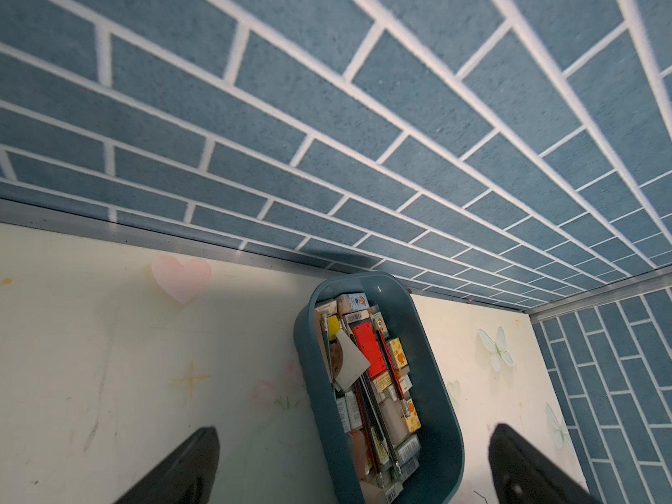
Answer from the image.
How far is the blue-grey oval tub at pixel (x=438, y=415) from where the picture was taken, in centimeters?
I'd say 34.3 centimeters.
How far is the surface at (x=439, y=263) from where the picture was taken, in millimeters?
Roughly 436 millimeters from the viewpoint.
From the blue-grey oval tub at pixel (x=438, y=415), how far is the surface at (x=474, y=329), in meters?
Around 0.251 meters.
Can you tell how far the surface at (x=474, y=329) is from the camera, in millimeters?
I'd estimate 541 millimeters.
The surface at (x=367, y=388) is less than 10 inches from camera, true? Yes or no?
no
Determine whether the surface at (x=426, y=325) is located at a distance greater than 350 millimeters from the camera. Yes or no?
yes
